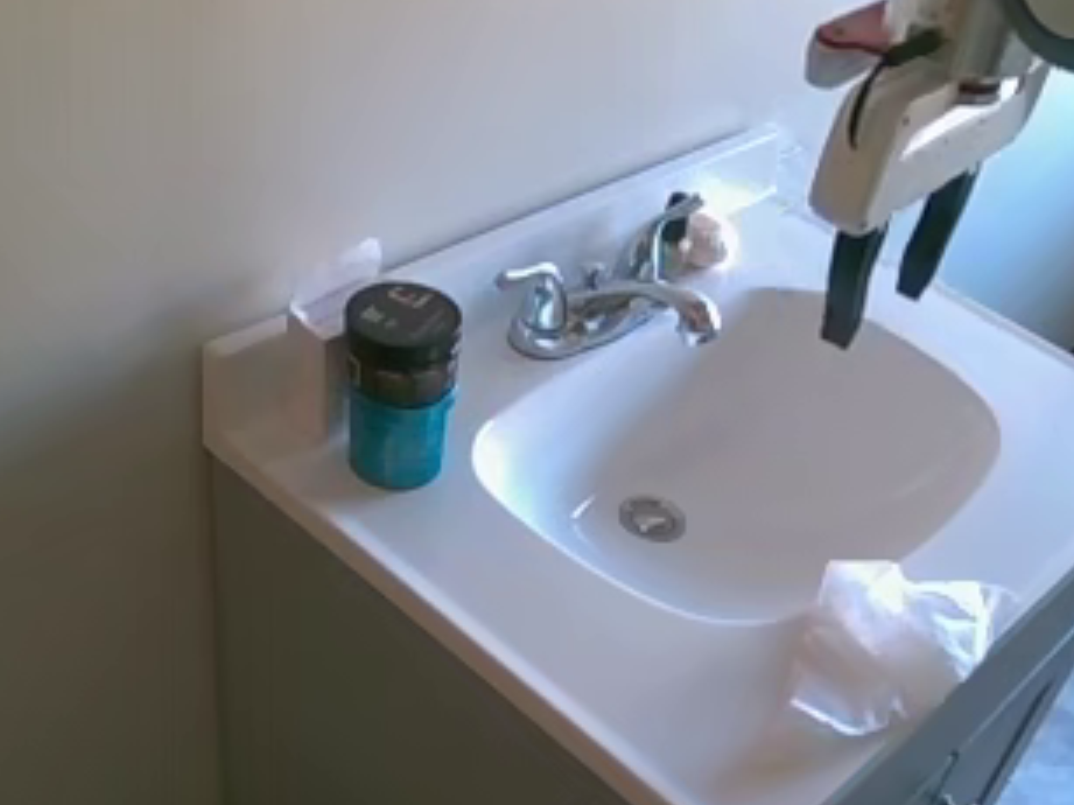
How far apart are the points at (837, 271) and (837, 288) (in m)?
0.012
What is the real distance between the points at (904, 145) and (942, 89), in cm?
3.6
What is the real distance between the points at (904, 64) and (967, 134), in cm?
9.5
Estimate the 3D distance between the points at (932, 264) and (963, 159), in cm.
9.0
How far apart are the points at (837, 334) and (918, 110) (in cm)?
15.8
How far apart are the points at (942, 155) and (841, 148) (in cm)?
8.3
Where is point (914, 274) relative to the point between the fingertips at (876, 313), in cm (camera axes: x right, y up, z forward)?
2.8, 2.7, 1.5
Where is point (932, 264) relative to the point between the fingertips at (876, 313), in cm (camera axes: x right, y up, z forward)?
3.6, 3.1, 0.3
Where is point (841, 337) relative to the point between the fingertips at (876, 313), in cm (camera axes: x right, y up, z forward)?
-2.9, -2.0, -3.3
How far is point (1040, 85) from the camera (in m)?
0.821
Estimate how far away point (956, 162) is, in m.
0.790
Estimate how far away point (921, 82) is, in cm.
72.1
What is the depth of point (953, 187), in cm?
84.0
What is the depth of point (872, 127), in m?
0.707
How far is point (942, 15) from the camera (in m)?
0.708
